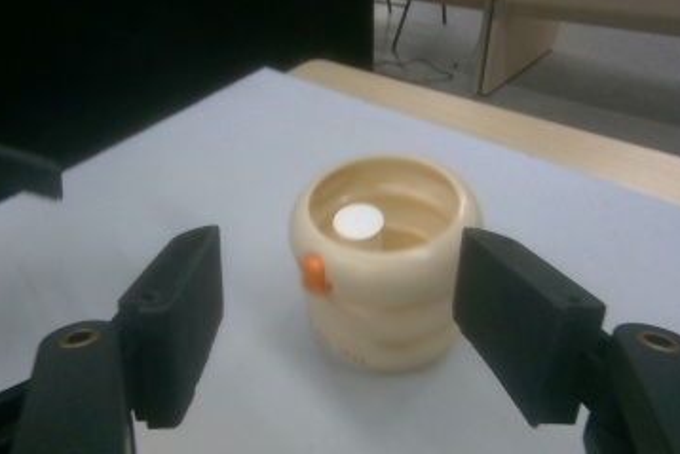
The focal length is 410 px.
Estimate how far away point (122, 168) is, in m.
0.468
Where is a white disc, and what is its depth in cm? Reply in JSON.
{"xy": [358, 221], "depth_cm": 21.8}
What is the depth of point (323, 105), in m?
0.502
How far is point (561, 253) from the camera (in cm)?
29.4
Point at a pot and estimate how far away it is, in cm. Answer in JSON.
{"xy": [384, 263], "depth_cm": 18.7}
